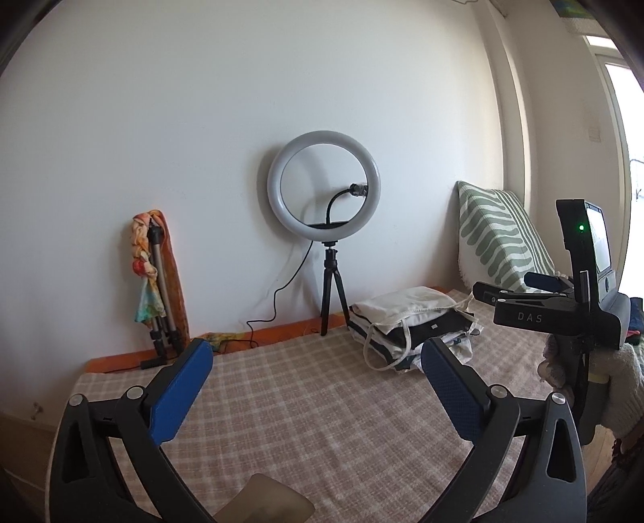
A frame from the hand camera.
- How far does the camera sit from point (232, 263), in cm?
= 55.4
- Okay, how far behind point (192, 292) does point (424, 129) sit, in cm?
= 15.7
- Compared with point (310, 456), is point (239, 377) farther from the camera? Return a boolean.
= true
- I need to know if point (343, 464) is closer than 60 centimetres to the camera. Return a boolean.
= true
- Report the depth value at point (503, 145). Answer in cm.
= 92.9
